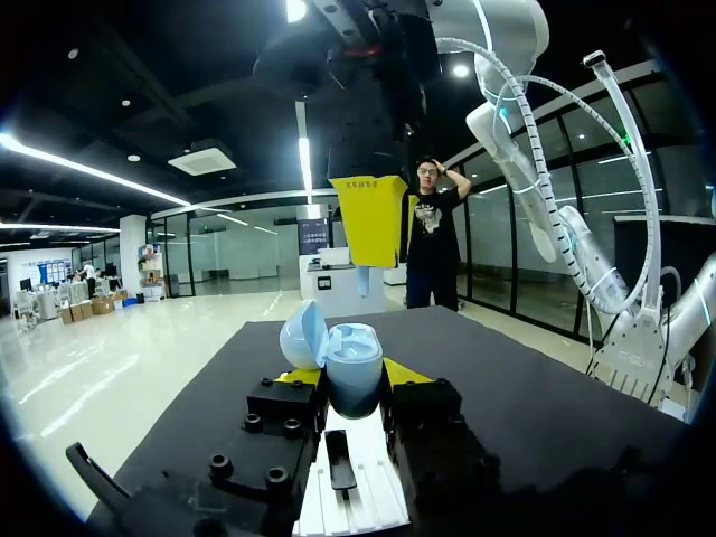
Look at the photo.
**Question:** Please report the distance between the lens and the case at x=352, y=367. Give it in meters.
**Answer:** 0.094 meters

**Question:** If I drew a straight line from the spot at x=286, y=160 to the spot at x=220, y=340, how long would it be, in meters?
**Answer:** 3.233 meters

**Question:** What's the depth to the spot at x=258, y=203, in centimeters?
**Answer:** 483.2 centimeters

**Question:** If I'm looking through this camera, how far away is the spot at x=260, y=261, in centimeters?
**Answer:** 483.3 centimeters

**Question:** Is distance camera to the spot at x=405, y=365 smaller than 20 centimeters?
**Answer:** no

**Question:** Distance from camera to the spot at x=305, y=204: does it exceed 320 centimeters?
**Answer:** yes

